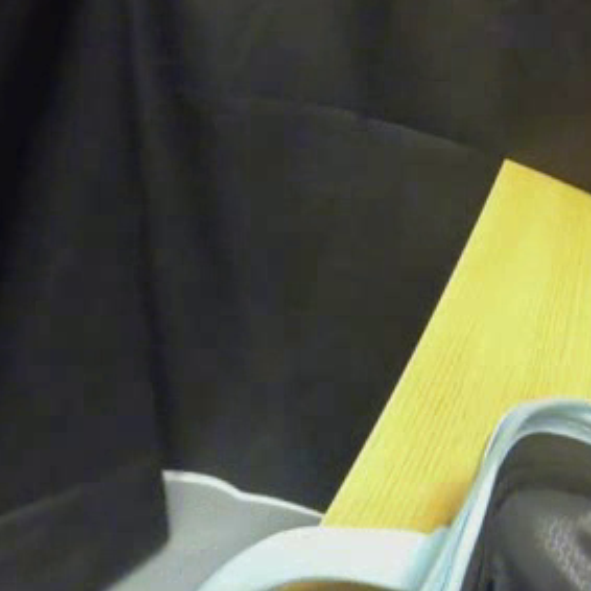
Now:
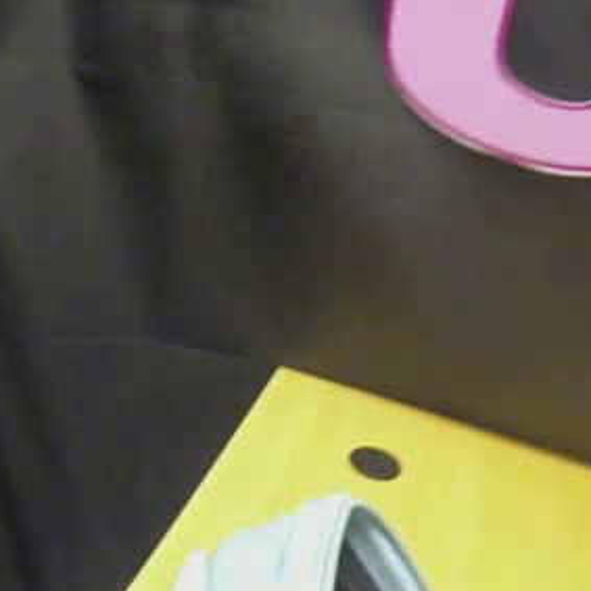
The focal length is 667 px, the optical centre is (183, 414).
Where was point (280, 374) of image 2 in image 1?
[509, 167]
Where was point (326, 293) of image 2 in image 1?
[578, 84]
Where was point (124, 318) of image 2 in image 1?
[328, 86]
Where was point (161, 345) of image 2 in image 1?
[370, 123]
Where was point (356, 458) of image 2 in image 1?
out of view
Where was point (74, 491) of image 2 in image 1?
[231, 301]
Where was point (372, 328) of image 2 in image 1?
out of view
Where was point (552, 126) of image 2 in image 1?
out of view
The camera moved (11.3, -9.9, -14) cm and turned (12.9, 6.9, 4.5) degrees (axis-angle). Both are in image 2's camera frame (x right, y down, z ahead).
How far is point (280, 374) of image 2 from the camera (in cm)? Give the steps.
Same point in image 1: (509, 167)
Lens distortion: too large to triangulate
Estimated depth ≈ 76.7 cm
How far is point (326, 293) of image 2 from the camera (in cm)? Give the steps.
Same point in image 1: (578, 84)
Lens distortion: too large to triangulate
Estimated depth ≈ 68.2 cm
